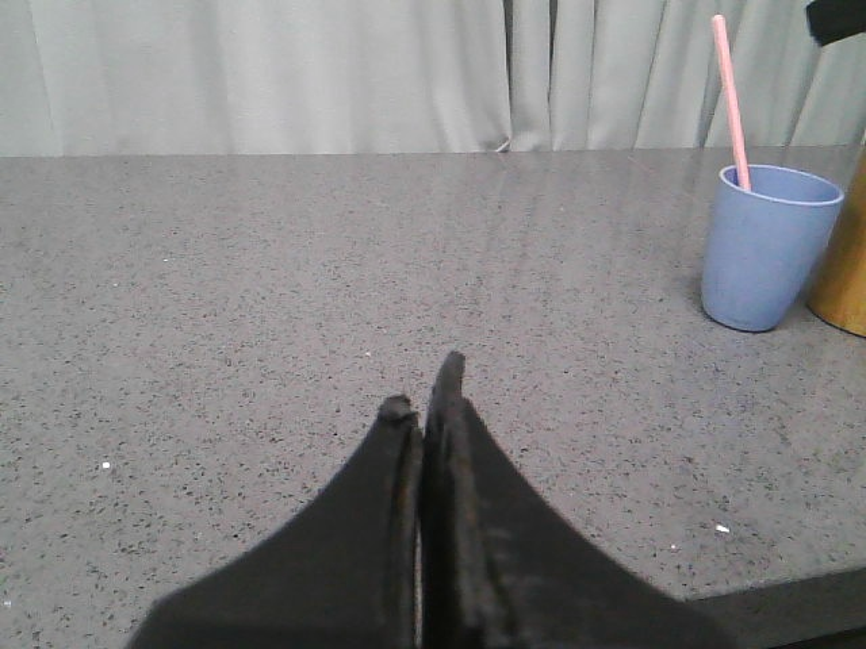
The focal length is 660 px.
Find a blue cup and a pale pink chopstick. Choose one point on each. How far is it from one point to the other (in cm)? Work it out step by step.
Blue cup: pixel (767, 237), depth ≈ 44.1 cm
Pale pink chopstick: pixel (725, 68), depth ≈ 46.0 cm
Difference in the image plane ≈ 11.9 cm
Depth difference = 46.0 - 44.1 = 1.9 cm
Total distance = sqrt(difference in the image plane^2 + depth difference^2) = sqrt(11.9^2 + 1.9^2) = 12.1 cm
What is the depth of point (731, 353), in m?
0.462
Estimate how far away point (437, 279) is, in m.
0.541
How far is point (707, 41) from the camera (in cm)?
86.5
